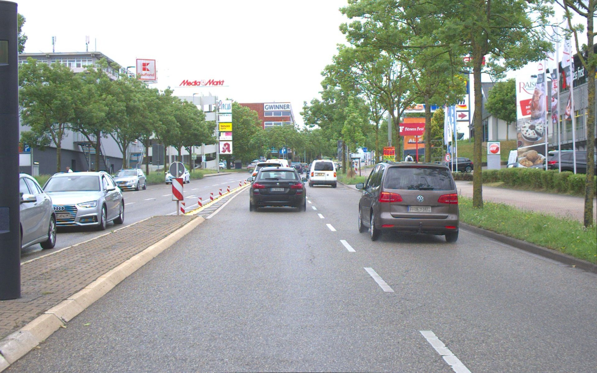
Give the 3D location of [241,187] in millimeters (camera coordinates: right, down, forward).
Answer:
(-2809, 226, 53988)

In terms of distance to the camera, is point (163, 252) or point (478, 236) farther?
point (478, 236)

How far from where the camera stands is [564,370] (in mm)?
8010

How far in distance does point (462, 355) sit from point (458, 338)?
0.79 m

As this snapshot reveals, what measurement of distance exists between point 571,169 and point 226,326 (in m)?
36.0

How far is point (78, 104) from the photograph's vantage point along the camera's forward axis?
6979cm

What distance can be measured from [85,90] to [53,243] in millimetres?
53212

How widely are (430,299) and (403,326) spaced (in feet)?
6.50

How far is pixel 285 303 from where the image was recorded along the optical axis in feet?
38.4

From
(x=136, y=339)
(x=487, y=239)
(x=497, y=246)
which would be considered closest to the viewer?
(x=136, y=339)

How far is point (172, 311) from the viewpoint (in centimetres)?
1104

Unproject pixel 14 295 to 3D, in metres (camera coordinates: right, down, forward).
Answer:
(-2.85, 1.14, 10.80)

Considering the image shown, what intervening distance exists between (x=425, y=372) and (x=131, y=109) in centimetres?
7168

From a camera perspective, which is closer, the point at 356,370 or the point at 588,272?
the point at 356,370

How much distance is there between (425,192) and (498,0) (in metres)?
8.90

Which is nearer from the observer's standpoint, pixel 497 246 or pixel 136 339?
pixel 136 339

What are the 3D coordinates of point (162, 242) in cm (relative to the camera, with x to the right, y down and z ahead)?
(-244, 108, 1941)

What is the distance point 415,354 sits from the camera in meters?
8.67

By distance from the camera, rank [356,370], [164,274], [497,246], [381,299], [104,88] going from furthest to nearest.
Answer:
[104,88] > [497,246] > [164,274] > [381,299] > [356,370]

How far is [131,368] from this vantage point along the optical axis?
26.2ft

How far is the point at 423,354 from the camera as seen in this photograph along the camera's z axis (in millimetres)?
8719

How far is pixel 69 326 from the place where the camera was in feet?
31.9

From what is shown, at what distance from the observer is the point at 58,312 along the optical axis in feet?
34.0
